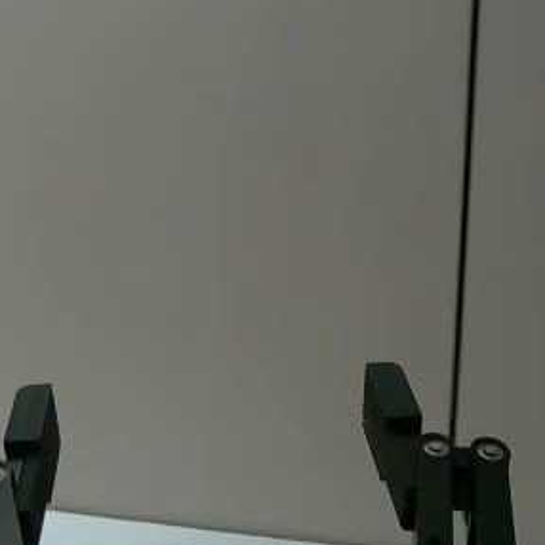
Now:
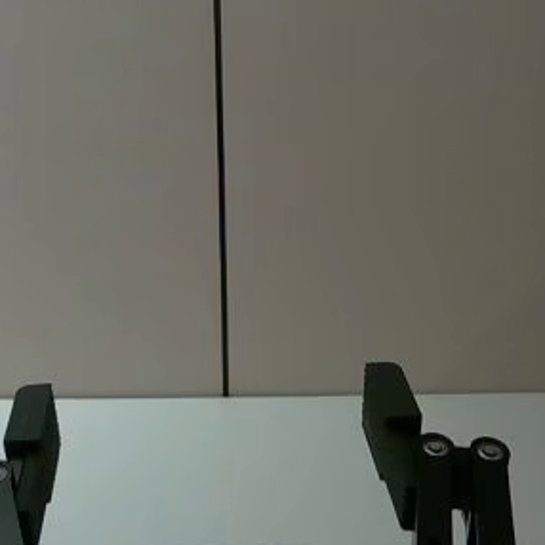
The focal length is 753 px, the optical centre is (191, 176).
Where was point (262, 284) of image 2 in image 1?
[500, 428]
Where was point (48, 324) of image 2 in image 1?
[245, 448]
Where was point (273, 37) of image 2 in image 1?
[534, 142]
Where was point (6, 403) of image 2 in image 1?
[190, 531]
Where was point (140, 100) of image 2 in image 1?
[371, 206]
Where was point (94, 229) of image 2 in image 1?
[306, 346]
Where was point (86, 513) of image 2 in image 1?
out of view
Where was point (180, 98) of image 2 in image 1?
[418, 206]
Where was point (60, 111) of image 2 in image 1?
[280, 213]
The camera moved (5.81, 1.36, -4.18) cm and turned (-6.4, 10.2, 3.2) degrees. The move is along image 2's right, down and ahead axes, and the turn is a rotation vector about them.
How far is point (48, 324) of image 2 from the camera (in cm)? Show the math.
Match in image 1: (245, 448)
Lens distortion: small
Corrected for the turn = (245, 448) rotated by (6.4, -10.2, -3.2) degrees = (123, 357)
Shift in x = 123 - 48 = 75 px
Pixels from centre = 123 - 191 = -68 px
Depth = (focal length * move right - pixels from centre * move ahead) / shift = (753 * 5.81 - (-68) * (-4.18)) / 75 = (4374.93 - 284.24) / 75 = 4090.69 / 75 = 54.5 cm
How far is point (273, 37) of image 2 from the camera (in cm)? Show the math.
Match in image 1: (534, 142)
Lens distortion: small
Corrected for the turn = (534, 142) rotated by (6.4, -10.2, -3.2) degrees = (381, 47)
Shift in x = 381 - 273 = 108 px
Pixels from centre = 381 - 191 = 190 px
Depth = (focal length * move right - pixels from centre * move ahead) / shift = (753 * 5.81 - 190 * (-4.18)) / 108 = (4374.93 - (-794.2)) / 108 = 5169.13 / 108 = 47.9 cm
